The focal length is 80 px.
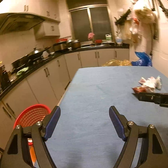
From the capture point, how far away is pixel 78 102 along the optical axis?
301 millimetres

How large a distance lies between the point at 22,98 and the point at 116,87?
2.777ft

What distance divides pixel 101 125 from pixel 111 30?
2259 millimetres

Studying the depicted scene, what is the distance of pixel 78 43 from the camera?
5.889 feet

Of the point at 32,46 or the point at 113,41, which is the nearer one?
the point at 32,46

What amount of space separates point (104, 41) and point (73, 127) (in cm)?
218.4

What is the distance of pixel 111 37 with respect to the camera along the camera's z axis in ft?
5.731

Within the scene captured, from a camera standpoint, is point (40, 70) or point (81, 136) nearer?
point (81, 136)

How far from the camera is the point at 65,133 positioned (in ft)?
0.639

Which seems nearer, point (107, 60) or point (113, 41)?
point (107, 60)

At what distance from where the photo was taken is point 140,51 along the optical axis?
2.957 ft

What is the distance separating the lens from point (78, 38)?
194.6cm

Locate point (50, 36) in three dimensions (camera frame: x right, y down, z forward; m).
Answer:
(-0.795, -1.137, 1.511)

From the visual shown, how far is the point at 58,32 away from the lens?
1.741 m

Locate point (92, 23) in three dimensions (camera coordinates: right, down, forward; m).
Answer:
(0.230, -1.625, 1.665)

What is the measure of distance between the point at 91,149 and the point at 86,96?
212 millimetres

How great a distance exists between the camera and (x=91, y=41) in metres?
1.911
